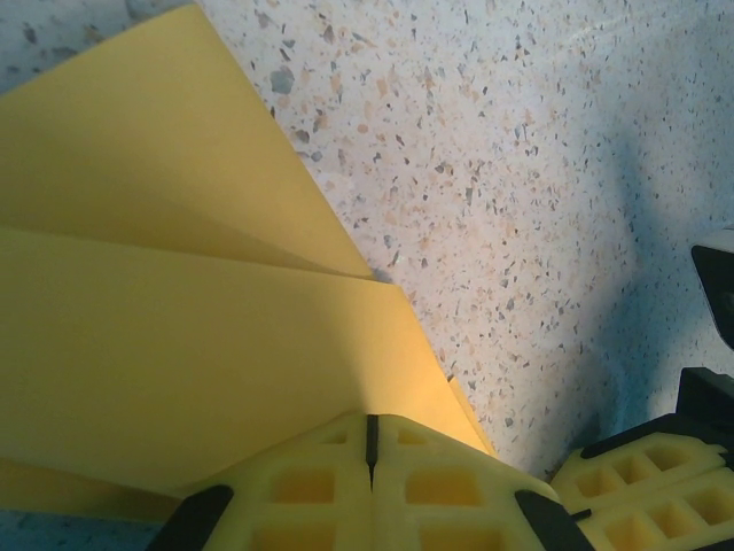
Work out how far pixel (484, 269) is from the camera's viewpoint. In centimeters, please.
I'd say 11.9 centimeters.
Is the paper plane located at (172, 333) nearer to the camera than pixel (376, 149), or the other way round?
The nearer one is the paper plane located at (172, 333).
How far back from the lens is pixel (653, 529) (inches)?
It's about 4.6 inches away.
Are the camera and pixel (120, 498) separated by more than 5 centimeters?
Yes
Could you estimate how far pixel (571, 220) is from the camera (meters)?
Pixel (571, 220) sits about 0.146 meters away.
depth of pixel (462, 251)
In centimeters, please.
That's 11.3 centimeters.
